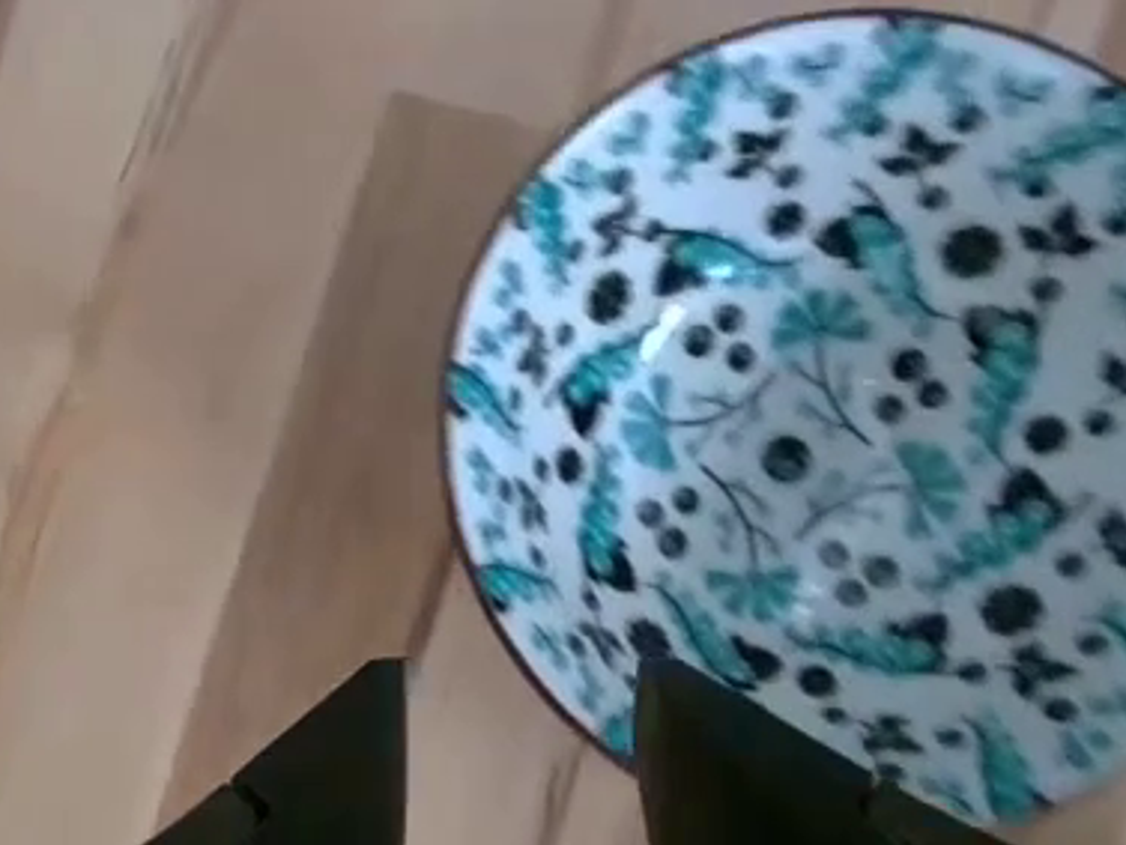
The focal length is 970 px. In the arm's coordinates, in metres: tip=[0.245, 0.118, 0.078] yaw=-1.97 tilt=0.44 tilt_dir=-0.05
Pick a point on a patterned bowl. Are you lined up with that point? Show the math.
Patterned bowl: at (876, 437)
Spot straight below the gripper: (543, 666)
Offset right in the picture ≈ 0.060 m
Offset up in the picture ≈ 0.040 m
Picture right, in the arm's axes = (cos(yaw), sin(yaw)) = (cos(-1.97), sin(-1.97)) = (-0.389, -0.921)
Picture up, in the arm's axes = (-sin(yaw), cos(yaw)) = (0.921, -0.389)
Move = offset right * picture right + offset up * picture up = 0.060 * (-0.389, -0.921) + 0.040 * (0.921, -0.389) = (0.014, -0.071) m
Goal = tip + move = (0.245, 0.118) + (0.014, -0.071) = (0.259, 0.047) m
Length of the move = sqrt(0.014^2 + (-0.071)^2) = 0.072 m
Lined up (within 0.02 m)? 0.072 >= 0.02, so no
